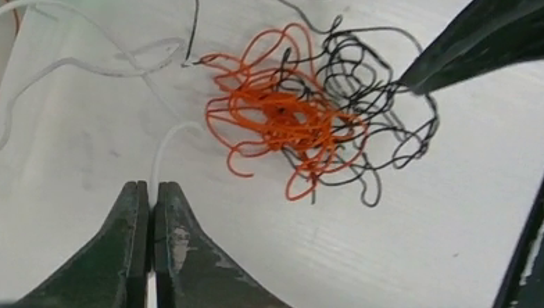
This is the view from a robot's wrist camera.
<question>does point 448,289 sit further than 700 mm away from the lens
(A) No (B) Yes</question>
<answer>(A) No</answer>
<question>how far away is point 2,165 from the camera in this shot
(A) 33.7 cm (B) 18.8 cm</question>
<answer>(A) 33.7 cm</answer>
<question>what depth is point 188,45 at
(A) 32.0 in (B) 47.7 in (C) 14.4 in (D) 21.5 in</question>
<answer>(C) 14.4 in</answer>
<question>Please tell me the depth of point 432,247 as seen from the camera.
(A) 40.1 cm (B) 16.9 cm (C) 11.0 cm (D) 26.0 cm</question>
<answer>(A) 40.1 cm</answer>
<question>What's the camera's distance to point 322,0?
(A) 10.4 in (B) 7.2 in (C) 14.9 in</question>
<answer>(C) 14.9 in</answer>
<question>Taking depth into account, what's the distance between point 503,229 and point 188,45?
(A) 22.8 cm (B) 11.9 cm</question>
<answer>(A) 22.8 cm</answer>
